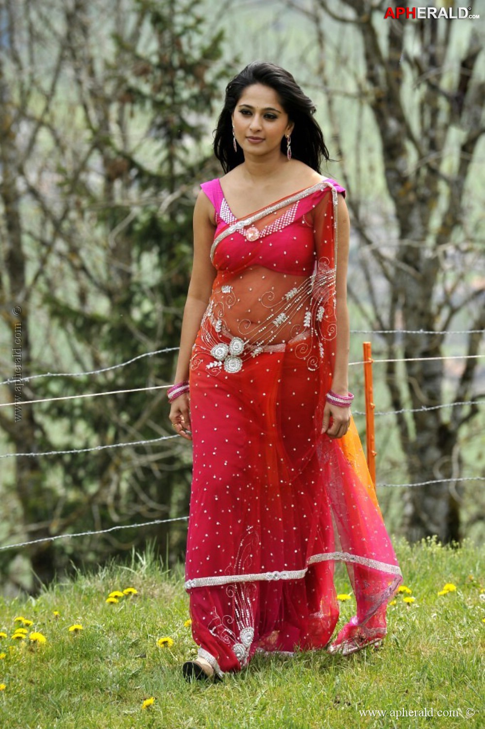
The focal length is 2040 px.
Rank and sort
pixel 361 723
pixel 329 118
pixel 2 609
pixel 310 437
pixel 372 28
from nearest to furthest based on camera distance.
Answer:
pixel 361 723 → pixel 310 437 → pixel 2 609 → pixel 372 28 → pixel 329 118

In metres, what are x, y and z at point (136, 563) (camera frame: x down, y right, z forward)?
(0.95, -0.50, 9.66)

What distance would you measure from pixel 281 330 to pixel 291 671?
120 cm

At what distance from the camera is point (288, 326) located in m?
7.10

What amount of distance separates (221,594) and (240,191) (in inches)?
55.5

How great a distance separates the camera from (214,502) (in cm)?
702

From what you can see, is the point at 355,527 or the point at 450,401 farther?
the point at 450,401

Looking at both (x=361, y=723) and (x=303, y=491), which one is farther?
(x=303, y=491)

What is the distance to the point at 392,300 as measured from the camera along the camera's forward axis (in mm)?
24328

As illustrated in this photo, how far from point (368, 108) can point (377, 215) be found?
1.57 meters

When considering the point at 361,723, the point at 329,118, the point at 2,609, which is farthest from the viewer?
the point at 329,118

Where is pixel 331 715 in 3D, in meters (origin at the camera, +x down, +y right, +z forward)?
(1.02, 0.26, 5.94)

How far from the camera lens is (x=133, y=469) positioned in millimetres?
22562

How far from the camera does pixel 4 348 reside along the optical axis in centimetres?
2634

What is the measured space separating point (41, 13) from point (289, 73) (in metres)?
22.5

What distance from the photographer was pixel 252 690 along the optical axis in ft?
21.2

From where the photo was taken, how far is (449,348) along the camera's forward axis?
31672 mm

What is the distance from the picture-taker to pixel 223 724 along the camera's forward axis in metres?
5.87

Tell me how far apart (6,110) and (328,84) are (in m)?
4.26

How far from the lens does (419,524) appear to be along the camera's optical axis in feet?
72.1

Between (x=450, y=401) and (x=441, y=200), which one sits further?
(x=441, y=200)

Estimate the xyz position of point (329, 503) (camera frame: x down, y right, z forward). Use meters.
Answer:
(0.50, 0.31, 7.36)

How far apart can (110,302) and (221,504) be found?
18641 millimetres
